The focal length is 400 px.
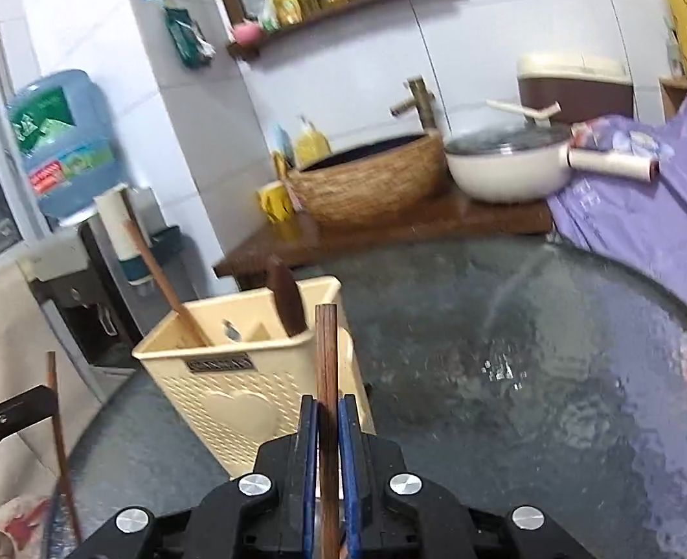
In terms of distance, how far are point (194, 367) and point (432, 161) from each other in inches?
29.15

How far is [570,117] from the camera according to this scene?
2.433ft

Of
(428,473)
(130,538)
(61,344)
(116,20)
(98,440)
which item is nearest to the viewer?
(130,538)

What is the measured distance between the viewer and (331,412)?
115 mm

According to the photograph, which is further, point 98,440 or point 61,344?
point 61,344

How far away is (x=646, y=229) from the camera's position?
53.5cm

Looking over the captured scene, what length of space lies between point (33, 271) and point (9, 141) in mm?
443

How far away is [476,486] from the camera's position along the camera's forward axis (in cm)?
25.4

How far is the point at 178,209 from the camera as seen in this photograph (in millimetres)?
1016

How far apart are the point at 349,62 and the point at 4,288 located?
1217 millimetres

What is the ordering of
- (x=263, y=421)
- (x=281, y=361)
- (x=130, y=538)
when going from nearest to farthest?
(x=130, y=538), (x=281, y=361), (x=263, y=421)

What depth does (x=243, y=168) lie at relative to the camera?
1.15 m

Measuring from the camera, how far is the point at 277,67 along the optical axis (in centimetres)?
114.3

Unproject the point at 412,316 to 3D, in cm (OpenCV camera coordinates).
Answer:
(8.7, 4.6, 49.8)

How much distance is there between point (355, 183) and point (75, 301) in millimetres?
805

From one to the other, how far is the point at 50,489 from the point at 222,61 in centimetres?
143.4

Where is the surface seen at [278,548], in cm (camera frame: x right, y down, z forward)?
(-1.1, 4.9, 6.0)

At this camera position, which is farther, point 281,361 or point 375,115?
point 375,115

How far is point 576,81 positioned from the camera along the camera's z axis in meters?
0.70

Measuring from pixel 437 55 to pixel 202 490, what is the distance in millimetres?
1150

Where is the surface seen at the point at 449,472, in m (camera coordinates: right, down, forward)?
(0.083, 0.146, 0.272)

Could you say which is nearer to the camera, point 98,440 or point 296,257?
point 98,440

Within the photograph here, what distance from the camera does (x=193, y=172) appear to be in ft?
3.15
